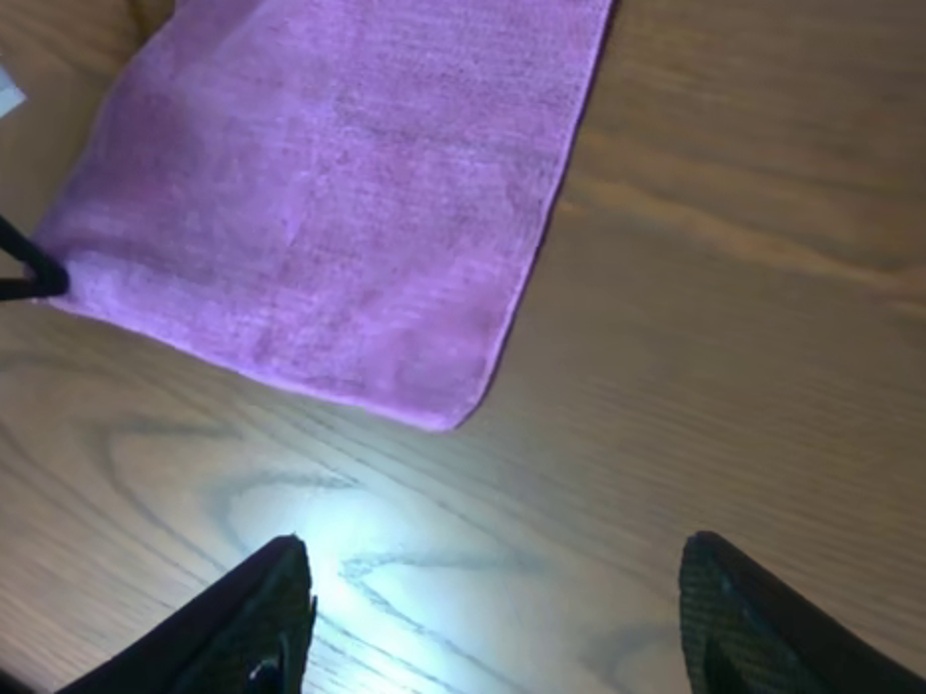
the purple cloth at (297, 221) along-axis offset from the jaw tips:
305 mm
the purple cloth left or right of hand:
Left
